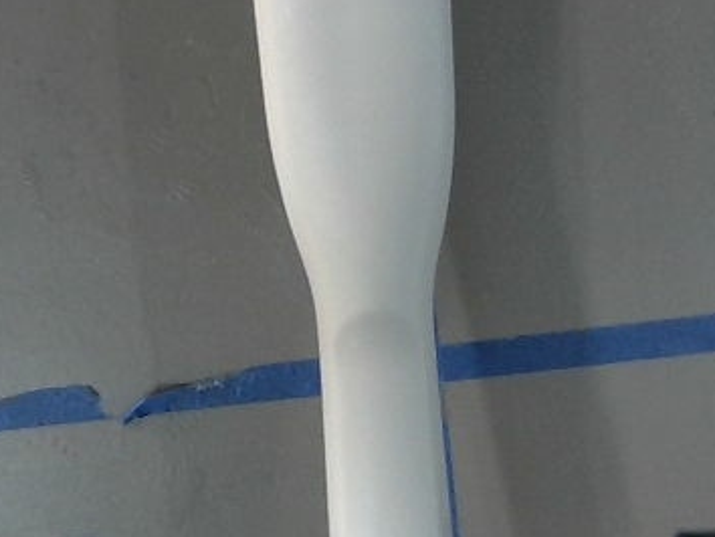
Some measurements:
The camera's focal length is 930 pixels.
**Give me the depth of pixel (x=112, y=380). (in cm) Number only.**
24.2

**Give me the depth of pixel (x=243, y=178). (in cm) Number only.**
23.4

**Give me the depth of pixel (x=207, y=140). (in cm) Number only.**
23.2

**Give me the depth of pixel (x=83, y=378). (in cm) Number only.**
24.1

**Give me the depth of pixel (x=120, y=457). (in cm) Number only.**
24.5

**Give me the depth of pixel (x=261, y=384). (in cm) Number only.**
24.3

